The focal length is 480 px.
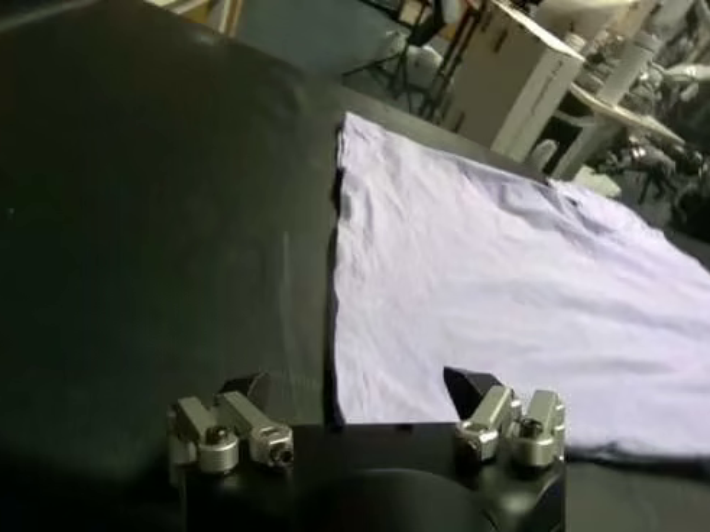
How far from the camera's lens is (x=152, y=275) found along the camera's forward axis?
0.277 metres

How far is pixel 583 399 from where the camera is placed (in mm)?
344

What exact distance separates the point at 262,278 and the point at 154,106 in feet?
0.732

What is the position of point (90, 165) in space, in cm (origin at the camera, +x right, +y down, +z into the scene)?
(-18.7, -7.1, 32.8)

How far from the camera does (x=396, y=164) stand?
51.9 cm

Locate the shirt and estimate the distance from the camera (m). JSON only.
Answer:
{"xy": [528, 304], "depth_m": 0.411}

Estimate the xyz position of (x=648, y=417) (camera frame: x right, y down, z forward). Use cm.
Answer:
(21.9, 11.2, 35.6)

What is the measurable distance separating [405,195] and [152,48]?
321mm

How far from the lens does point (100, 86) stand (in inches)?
16.27

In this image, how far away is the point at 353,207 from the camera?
1.365 ft

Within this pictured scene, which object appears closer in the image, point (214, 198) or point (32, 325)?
point (32, 325)

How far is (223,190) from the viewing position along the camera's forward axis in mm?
368

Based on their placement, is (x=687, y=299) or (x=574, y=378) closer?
(x=574, y=378)

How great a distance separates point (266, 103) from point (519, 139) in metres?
1.063

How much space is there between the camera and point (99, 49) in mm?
464

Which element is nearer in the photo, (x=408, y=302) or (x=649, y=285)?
(x=408, y=302)

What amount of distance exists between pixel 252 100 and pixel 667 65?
2983mm

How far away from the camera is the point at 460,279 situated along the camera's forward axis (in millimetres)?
401
